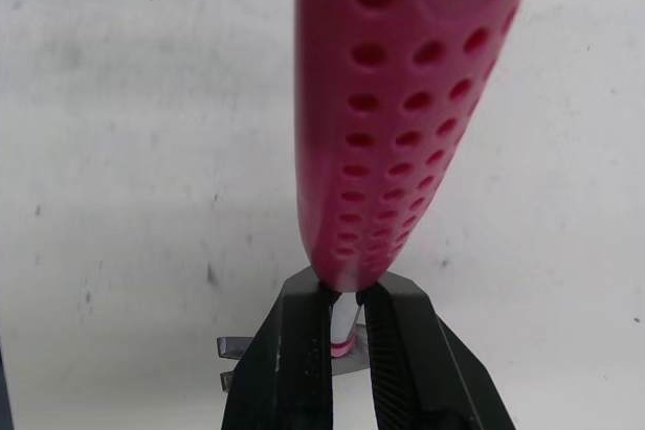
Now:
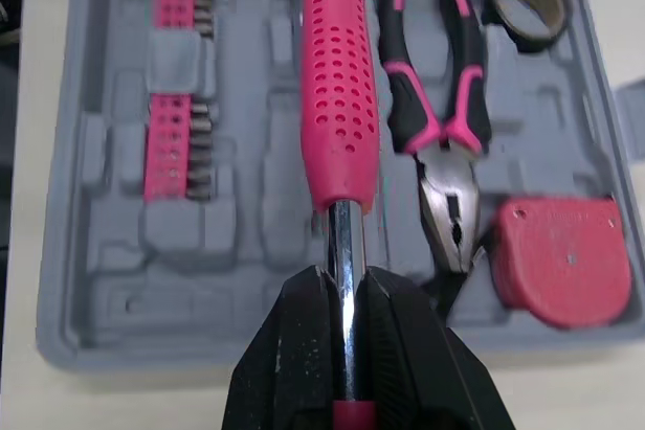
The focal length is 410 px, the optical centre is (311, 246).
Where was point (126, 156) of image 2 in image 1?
out of view
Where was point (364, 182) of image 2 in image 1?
moved
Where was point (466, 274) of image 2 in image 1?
out of view
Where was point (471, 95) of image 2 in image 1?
out of view
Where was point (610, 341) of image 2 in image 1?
out of view
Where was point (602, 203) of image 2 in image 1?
out of view
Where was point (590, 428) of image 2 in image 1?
out of view
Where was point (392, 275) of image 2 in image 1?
on the gripper
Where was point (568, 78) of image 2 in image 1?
out of view
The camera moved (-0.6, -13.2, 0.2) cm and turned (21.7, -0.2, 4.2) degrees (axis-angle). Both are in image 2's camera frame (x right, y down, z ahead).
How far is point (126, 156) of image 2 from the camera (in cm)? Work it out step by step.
In image 1: out of view, so can't triangulate
Estimated depth ≈ 16.0 cm
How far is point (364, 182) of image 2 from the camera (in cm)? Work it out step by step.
In image 1: it moved, so can't triangulate
Estimated depth ≈ 10.4 cm
